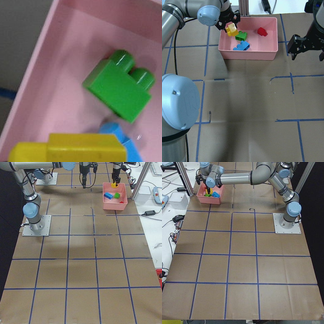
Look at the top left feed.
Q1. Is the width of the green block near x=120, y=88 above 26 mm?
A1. Yes.

